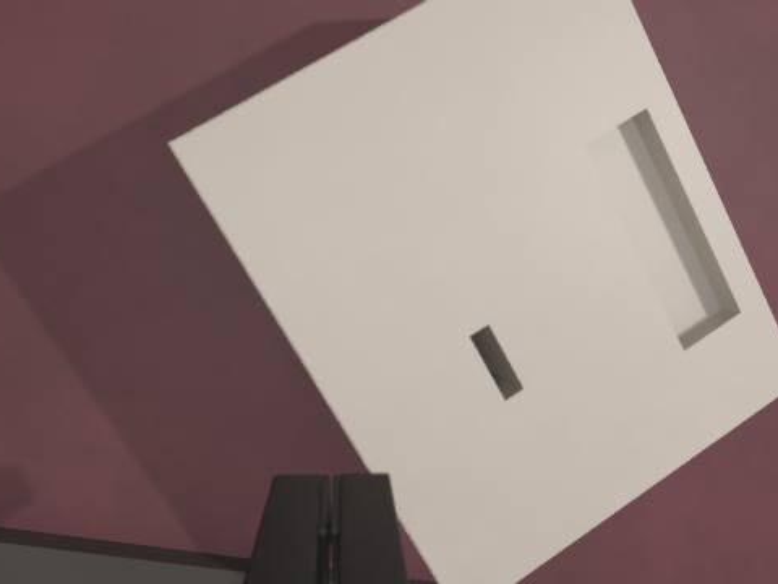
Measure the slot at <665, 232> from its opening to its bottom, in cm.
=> 0.7
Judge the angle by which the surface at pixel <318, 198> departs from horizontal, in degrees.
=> 0
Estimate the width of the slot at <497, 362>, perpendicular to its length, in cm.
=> 0.5
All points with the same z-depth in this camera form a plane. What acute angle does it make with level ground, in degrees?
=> 15
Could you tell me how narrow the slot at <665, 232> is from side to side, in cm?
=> 1.9
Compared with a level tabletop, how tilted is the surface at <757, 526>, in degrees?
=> 0
